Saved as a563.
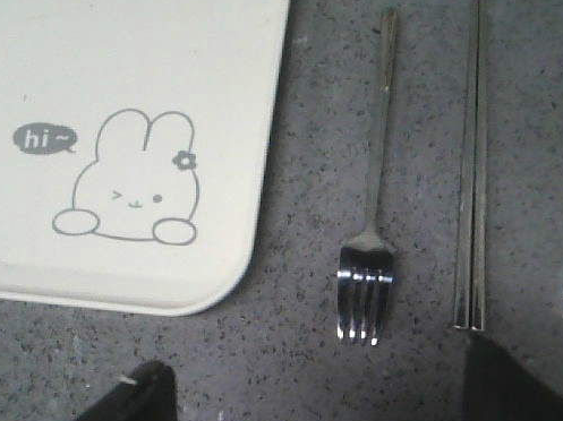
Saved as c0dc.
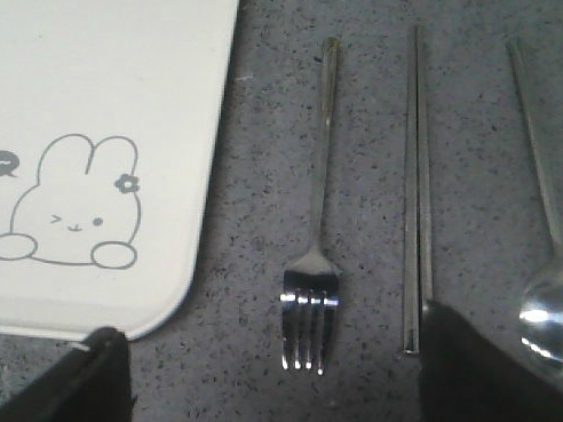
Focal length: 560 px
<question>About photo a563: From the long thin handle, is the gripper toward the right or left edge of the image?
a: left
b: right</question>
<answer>a: left</answer>
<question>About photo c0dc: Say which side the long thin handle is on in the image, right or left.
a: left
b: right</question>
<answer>b: right</answer>
